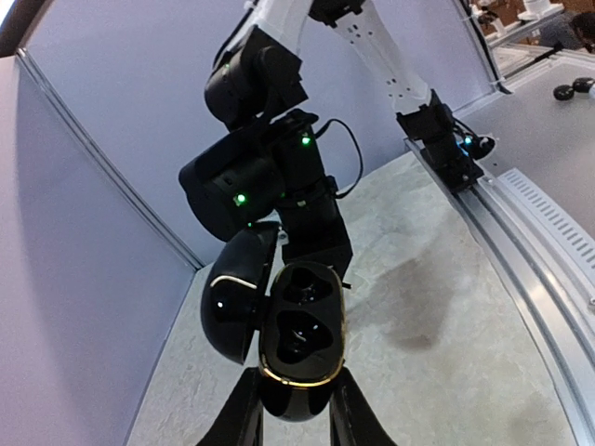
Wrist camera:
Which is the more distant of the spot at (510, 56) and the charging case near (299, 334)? the spot at (510, 56)
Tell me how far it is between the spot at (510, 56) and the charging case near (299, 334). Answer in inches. 43.1 inches
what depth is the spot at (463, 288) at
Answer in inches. 13.6 inches
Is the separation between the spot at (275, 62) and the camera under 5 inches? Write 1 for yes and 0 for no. 0
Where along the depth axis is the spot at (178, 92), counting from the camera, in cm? 72.7 centimetres
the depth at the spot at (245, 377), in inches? 3.3 inches
